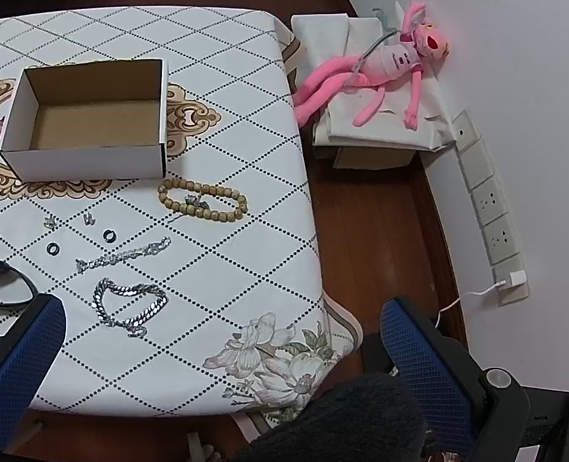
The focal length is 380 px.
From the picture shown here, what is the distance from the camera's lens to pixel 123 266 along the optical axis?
0.365m

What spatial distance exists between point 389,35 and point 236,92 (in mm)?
593

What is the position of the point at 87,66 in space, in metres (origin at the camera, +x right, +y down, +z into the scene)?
(-0.225, -0.189, 0.365)

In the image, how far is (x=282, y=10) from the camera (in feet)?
4.042

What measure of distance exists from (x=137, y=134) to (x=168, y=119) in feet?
0.147

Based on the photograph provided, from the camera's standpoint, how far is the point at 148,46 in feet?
1.541

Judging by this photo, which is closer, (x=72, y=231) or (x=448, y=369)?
(x=448, y=369)

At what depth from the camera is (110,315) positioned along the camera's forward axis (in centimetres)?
34.4

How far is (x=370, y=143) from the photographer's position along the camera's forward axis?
83.5cm

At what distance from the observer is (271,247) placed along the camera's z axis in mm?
413

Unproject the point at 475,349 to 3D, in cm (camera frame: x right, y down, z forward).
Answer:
(48.2, 30.0, 82.5)

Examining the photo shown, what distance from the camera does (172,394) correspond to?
334 millimetres

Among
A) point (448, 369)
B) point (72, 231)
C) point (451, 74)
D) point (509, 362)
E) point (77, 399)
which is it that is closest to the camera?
point (448, 369)

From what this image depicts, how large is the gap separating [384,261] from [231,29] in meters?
0.675

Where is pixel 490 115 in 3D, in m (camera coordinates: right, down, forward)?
(0.464, -0.234, 0.716)

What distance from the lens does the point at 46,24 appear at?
17.43 inches

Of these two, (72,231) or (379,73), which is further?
(379,73)

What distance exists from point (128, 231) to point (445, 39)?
0.845 meters

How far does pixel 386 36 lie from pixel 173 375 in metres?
0.896

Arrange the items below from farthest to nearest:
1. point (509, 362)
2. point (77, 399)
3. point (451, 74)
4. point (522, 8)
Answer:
point (451, 74)
point (509, 362)
point (522, 8)
point (77, 399)

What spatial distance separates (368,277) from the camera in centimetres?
93.0

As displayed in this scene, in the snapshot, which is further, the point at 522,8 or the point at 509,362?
the point at 509,362

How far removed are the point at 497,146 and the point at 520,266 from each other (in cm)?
25.6
